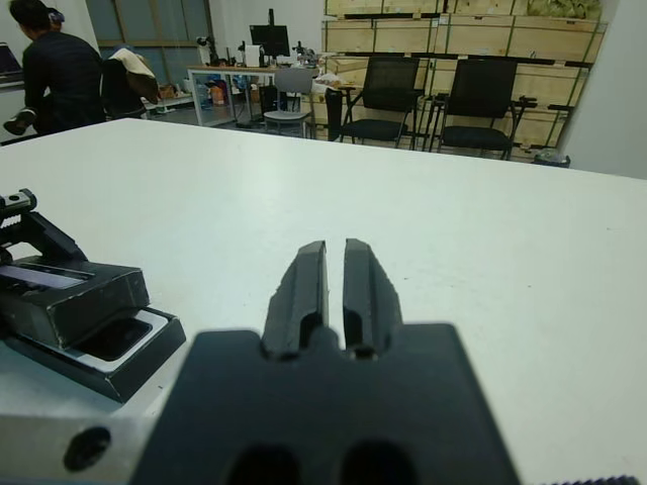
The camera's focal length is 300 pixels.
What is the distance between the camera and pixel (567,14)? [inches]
Its depth is about 88.2 in.
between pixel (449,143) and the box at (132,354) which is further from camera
The more distant is pixel (449,143).
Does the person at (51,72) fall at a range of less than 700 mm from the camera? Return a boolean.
False
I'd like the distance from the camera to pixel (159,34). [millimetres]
4105 mm.
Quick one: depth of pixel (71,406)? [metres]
The camera is 0.159 m from pixel (71,406).
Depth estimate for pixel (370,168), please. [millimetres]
Close to 503 mm.
